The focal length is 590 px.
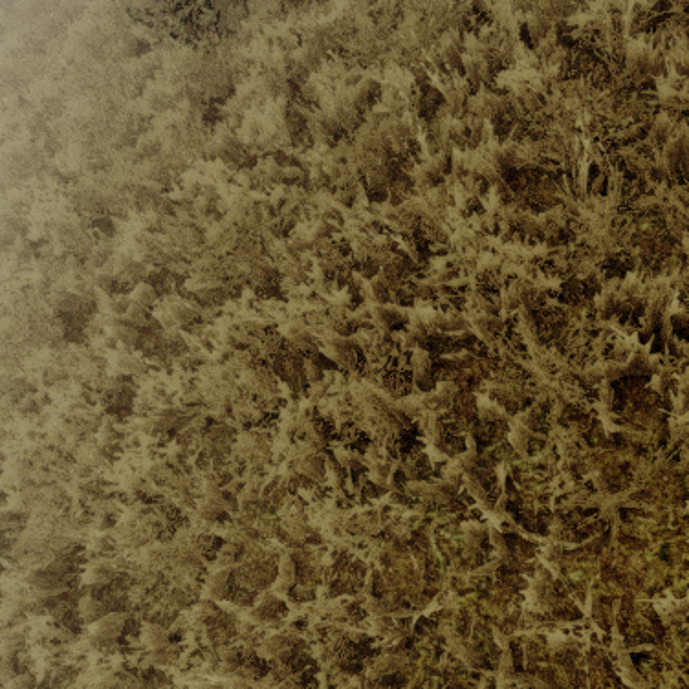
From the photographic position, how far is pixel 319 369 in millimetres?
4232

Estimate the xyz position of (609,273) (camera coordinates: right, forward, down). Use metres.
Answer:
(1.55, 3.60, -0.44)

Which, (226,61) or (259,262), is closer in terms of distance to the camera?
(259,262)

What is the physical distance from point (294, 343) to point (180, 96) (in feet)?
11.2

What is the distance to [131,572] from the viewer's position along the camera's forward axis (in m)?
4.02

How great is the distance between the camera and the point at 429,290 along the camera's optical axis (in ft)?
13.1

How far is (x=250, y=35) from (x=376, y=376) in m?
4.21

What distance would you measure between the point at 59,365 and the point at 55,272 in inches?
50.3

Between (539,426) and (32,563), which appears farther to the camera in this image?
(32,563)

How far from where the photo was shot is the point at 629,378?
3.36m

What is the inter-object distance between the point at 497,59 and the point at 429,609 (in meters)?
3.90

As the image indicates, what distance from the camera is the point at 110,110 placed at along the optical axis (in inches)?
236

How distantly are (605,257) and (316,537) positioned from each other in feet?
7.95

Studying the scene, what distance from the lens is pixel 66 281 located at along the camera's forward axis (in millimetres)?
5381

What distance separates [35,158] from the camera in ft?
22.2

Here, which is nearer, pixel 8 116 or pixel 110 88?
pixel 110 88

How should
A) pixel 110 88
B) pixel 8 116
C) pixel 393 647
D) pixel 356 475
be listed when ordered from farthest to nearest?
1. pixel 8 116
2. pixel 110 88
3. pixel 356 475
4. pixel 393 647

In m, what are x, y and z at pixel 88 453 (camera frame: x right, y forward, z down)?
(-1.98, 4.47, 0.82)

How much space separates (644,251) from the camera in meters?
3.56

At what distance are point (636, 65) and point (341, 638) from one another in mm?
3943

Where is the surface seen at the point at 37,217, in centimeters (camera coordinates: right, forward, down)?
(-307, 550, -128)

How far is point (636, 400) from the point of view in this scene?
331 centimetres

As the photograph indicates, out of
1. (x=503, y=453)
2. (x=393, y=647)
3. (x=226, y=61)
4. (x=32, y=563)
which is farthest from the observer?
(x=226, y=61)
